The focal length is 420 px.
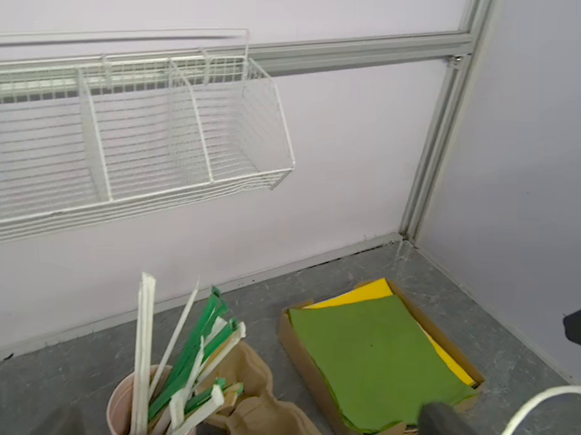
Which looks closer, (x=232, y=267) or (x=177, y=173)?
(x=177, y=173)

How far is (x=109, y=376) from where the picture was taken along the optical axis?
591 mm

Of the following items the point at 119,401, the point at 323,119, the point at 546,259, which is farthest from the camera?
the point at 546,259

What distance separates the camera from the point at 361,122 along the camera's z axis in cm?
77.0

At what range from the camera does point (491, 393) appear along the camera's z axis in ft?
2.218

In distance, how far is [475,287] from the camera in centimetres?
90.1

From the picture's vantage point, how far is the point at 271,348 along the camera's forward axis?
26.60 inches

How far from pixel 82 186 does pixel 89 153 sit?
87 millimetres

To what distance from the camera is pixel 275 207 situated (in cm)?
76.6

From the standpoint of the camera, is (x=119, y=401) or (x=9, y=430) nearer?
(x=119, y=401)

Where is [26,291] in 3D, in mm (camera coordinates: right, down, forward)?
(-391, 102, 590)

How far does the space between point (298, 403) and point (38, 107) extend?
497 millimetres

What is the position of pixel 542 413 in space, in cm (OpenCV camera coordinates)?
(35.1, 25.7, 66.5)

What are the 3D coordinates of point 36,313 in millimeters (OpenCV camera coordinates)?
(-391, 138, 617)

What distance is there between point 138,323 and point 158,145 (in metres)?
0.237

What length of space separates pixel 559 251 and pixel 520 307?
0.127 meters

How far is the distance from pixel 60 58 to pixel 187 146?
0.206 m

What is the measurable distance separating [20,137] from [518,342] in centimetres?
80.9

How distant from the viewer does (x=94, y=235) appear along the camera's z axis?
60.5 cm

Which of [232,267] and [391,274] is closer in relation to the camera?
[232,267]

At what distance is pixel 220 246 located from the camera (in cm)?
74.5

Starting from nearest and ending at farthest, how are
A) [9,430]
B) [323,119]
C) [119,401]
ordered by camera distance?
[119,401], [9,430], [323,119]

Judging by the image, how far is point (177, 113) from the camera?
57.1cm
